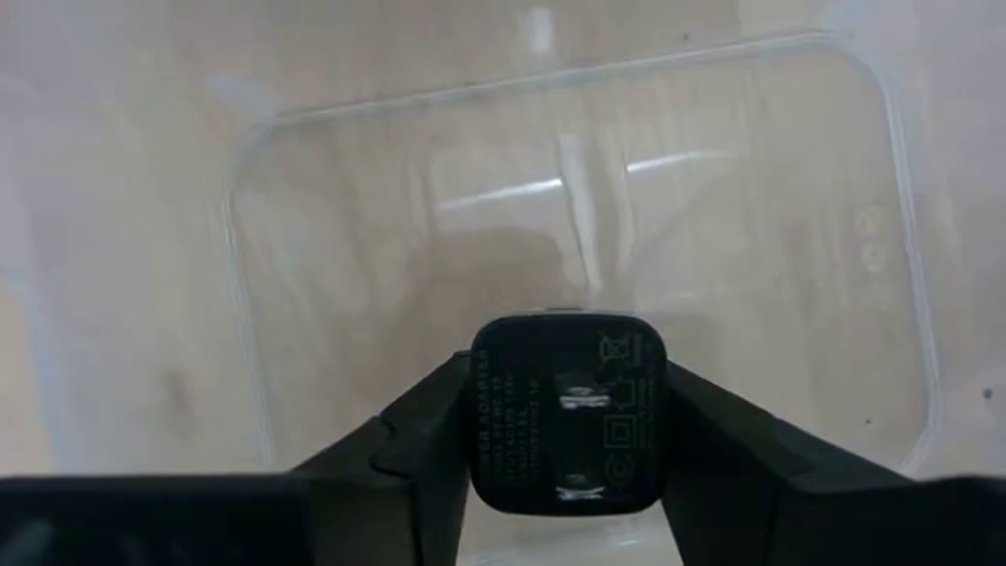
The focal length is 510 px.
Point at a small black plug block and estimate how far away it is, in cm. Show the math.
Position in the image: (568, 412)
Opposite edges: (568, 313), (568, 516)
Apparent size = 516 − 313 = 203 px
Real size ≈ 3.2 cm
Distance from the camera = focal length × real size ÷ apparent size = 510 × 3.2 ÷ 203 = 8.0 cm
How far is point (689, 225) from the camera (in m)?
0.134
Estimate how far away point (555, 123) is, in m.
0.132
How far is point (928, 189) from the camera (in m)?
0.135
